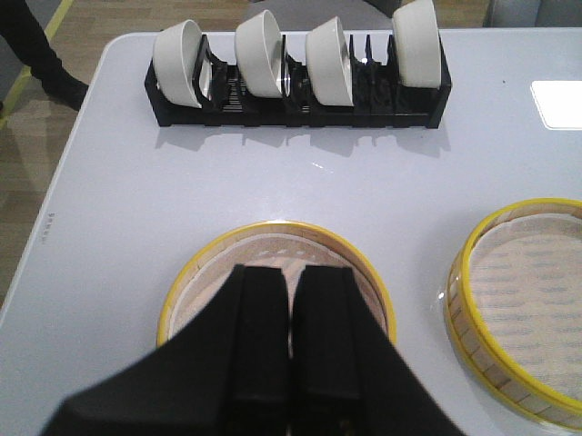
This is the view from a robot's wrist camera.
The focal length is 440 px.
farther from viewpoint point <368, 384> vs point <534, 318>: point <534, 318>
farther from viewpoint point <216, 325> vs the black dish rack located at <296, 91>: the black dish rack located at <296, 91>
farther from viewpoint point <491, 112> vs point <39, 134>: point <39, 134>
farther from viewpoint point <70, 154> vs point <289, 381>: point <70, 154>
